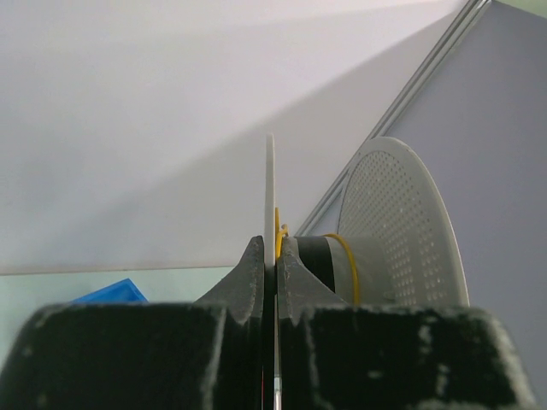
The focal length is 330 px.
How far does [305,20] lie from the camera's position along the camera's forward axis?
61.5 cm

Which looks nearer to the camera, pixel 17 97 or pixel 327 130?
pixel 17 97

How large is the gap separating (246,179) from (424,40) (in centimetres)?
55.1

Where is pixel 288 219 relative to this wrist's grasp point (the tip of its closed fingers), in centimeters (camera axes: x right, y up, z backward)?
(3.9, -2.1, -88.3)

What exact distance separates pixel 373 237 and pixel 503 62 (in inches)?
31.29

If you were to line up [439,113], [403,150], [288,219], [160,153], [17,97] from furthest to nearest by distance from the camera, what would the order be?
[288,219]
[439,113]
[160,153]
[17,97]
[403,150]

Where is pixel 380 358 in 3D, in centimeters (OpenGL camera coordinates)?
(1.0, -1.4, -3.1)

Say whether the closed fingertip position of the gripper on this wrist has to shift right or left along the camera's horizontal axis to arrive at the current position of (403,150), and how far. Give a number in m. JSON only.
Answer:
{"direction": "right", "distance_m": 0.064}

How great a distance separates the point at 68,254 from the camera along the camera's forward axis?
702 millimetres

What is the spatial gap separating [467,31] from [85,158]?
912 millimetres

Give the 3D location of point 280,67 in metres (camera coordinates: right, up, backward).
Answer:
(0.008, 0.276, -0.655)

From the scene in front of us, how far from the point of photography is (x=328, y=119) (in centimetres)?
82.3

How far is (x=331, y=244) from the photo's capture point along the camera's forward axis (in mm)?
197

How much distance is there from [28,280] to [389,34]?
921 mm

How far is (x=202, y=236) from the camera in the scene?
2.882 ft

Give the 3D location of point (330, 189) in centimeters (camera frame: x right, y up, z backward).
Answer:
(16.6, 5.6, -102.9)

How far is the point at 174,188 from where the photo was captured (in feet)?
2.378

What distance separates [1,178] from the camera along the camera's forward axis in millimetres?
535

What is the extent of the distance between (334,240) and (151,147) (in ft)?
1.724

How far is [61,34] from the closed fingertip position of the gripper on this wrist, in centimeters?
48.6

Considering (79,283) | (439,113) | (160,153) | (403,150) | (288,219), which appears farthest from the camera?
(288,219)

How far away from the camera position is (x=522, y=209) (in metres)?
0.691

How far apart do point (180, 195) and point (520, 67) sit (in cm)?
79.8

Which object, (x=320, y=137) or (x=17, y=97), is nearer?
(x=17, y=97)

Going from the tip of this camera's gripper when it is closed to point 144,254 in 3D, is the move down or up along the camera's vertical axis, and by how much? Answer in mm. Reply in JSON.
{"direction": "down", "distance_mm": 96}

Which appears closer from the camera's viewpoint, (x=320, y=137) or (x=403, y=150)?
(x=403, y=150)

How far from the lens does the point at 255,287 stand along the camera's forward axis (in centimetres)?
9.1
